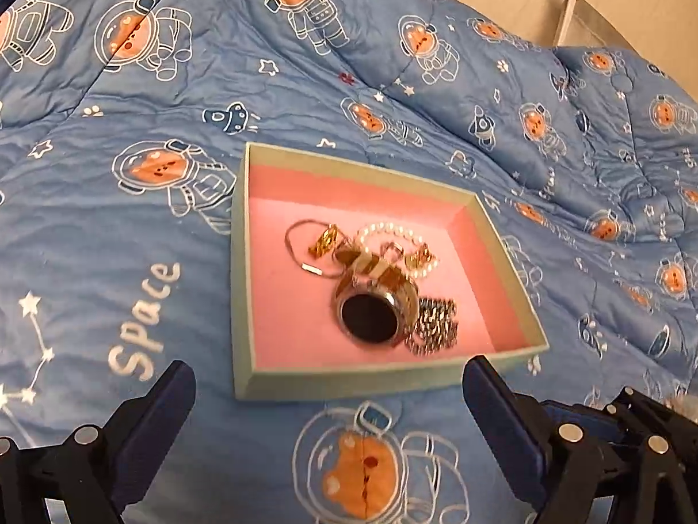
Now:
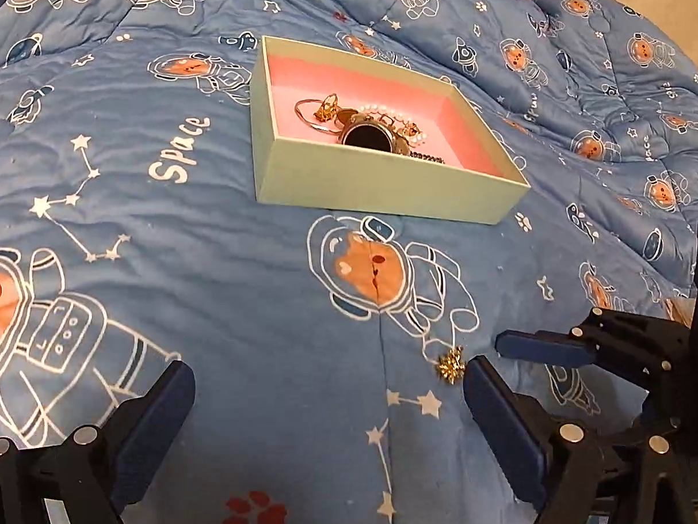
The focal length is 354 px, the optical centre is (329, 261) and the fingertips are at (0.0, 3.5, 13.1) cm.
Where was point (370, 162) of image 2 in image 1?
[363, 375]
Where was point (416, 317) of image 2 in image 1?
out of view
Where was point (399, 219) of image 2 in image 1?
[399, 399]
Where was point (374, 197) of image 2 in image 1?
[371, 389]
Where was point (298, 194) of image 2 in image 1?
[284, 396]
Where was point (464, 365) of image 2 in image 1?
out of view
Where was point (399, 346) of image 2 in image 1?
out of view
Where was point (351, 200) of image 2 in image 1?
[346, 391]
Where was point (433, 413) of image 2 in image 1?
out of view
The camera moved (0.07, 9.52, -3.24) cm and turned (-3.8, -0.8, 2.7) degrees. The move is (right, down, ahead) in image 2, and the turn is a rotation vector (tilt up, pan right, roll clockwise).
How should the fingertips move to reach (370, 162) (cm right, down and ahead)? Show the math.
Match in image 1: (363, 375)
Lens distortion: small
Corrected for the turn = (363, 375) rotated by (3.8, 0.8, -2.7) degrees = (372, 348)
Disparity in y = 348 − 162 = 186 px
Pixels from centre = 348 − 261 = 87 px
Depth = (focal length × move down − pixels from centre × move ahead) ÷ disparity = (354 × 9.52 − 87 × (-3.24)) ÷ 186 = (3370.08 − (-281.88)) ÷ 186 = 3651.96 ÷ 186 = 19.6 cm
Right of the camera ≈ 2.3 cm
Down from the camera ≈ -5.7 cm
From the fingertips = (right, down, depth) − fingertips = (2.3, -5.7, 19.6) − (0.0, 3.5, 13.1) = (2.3, -9.2, 6.5) cm
If I closed now, would that point be between the fingertips? no
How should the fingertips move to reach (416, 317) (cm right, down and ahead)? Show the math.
Match in image 1: out of view, so can't triangulate
Estimated depth ≈ 18.3 cm
Right of the camera = (x − centre x) × depth ÷ focal length = (416 − 329) × 18.3 ÷ 354 = 4.5 cm
Down from the camera = (y − centre y) × depth ÷ focal length = (317 − 261) × 18.3 ÷ 354 = 2.9 cm
From the fingertips = (right, down, depth) − fingertips = (4.5, 2.9, 18.3) − (0.0, 3.5, 13.1) = (4.5, -0.6, 5.2) cm
If I closed now, would that point be between the fingertips? no
